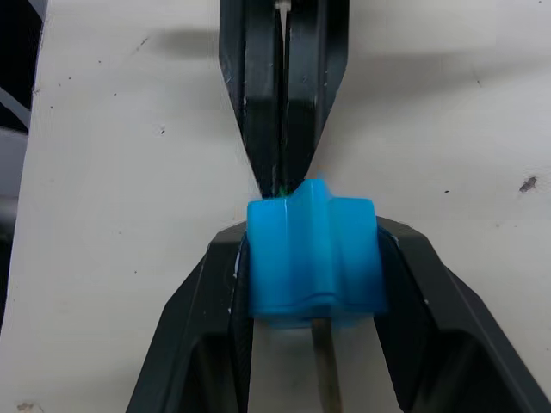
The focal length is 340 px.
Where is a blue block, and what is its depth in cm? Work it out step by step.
Location: (312, 238)
Edges: (251, 258), (377, 244)
Size in the image = √((377 − 251)² + (258 − 244)²) = 127 px
Physical size ≈ 2.9 cm
Distance from the camera = focal length × physical size ÷ size in the image = 340 × 2.9 ÷ 127 = 7.8 cm
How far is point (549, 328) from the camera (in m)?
0.089
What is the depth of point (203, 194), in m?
0.109
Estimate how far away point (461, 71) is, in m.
0.128
